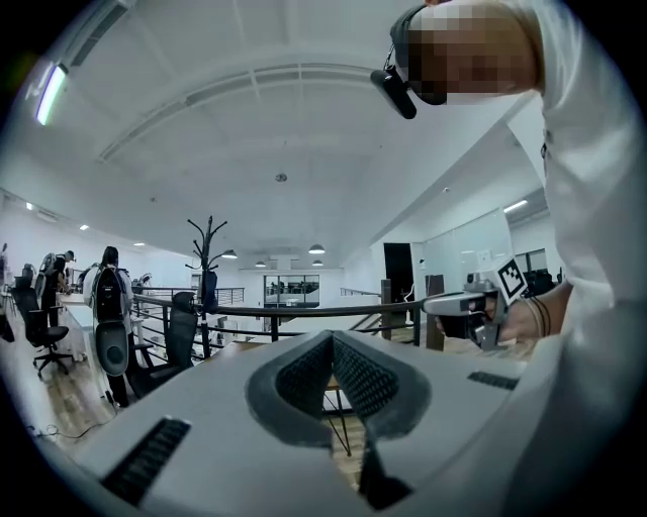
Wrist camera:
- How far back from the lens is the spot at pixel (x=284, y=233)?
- 5.64 metres
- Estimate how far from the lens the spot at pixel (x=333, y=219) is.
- 4.81 metres
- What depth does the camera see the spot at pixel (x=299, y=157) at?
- 2.58 metres
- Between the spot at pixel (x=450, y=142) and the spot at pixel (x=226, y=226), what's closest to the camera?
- The spot at pixel (x=450, y=142)
